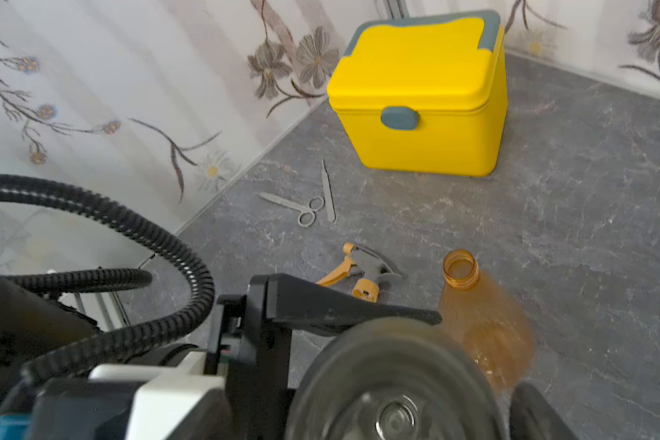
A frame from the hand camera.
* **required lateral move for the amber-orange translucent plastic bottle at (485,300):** Right.
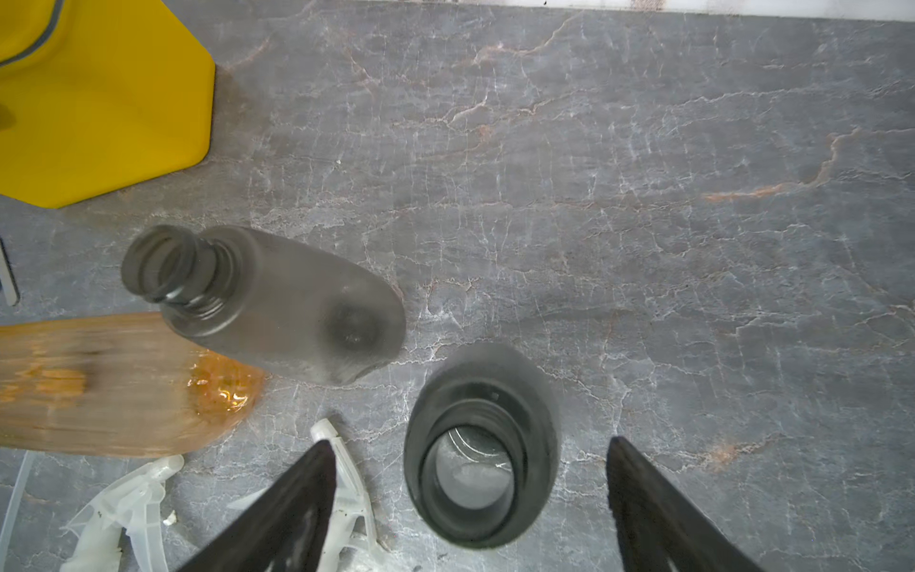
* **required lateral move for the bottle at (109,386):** Left.
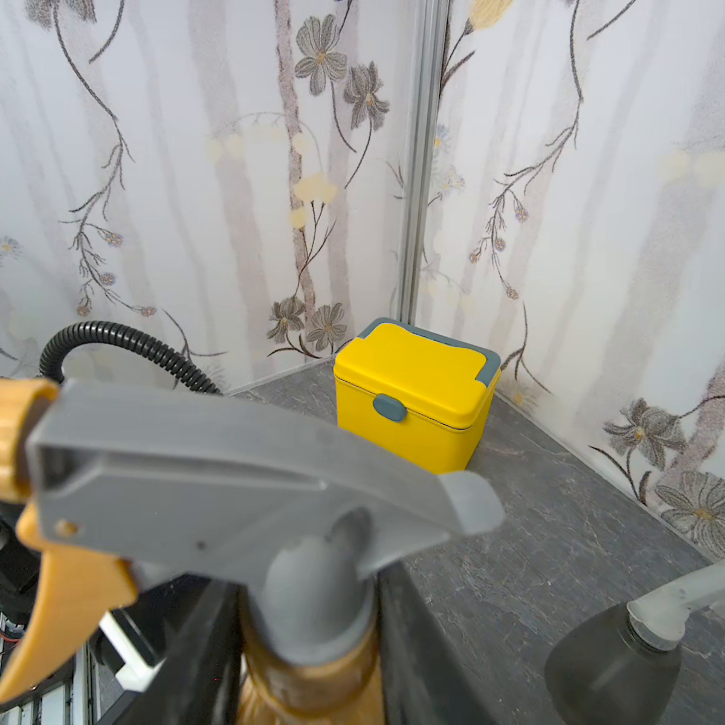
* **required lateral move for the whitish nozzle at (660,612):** Right.
